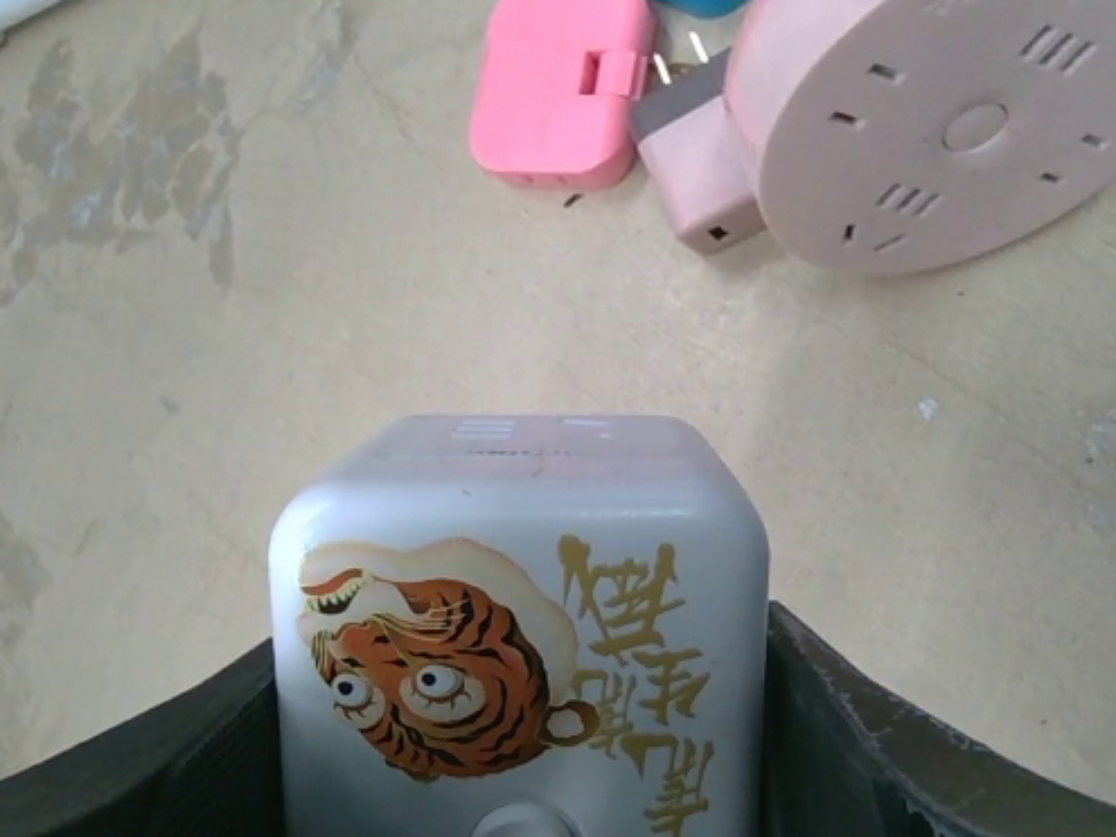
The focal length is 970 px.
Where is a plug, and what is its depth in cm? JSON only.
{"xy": [677, 120], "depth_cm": 27.6}
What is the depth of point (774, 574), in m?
0.279
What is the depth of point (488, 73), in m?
0.318
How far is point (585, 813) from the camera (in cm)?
10.9
